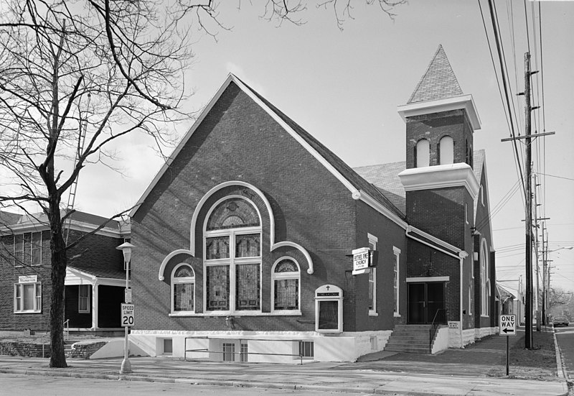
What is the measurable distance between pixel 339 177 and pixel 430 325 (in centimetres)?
955

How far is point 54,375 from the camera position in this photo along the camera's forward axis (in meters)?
20.8

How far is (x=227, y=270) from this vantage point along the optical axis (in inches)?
1035

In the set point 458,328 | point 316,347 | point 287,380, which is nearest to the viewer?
point 287,380

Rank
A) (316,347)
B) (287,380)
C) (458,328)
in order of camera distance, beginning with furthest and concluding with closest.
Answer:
1. (458,328)
2. (316,347)
3. (287,380)

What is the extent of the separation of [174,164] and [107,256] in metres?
12.0

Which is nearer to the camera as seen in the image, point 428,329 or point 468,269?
point 428,329

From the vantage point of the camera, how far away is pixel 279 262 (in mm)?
25266

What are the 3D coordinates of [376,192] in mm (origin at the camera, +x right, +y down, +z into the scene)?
(4676, -300, 33594)

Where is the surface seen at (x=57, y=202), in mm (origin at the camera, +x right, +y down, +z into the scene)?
(-8104, 152, 22688)

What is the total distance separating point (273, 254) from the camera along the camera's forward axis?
82.9 feet

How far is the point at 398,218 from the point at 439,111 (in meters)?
6.86

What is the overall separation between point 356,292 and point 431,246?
837 cm

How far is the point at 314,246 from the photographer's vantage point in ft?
80.3

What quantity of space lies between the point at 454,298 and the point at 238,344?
1090 centimetres

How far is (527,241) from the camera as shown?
30297 mm

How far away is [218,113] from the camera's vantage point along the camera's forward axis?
27422mm

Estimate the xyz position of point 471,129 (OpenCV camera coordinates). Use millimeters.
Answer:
(10000, -3743, 34875)

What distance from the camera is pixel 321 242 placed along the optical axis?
2439 centimetres

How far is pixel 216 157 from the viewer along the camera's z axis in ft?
88.8

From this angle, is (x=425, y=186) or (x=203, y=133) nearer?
(x=203, y=133)

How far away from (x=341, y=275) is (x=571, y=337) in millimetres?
30804
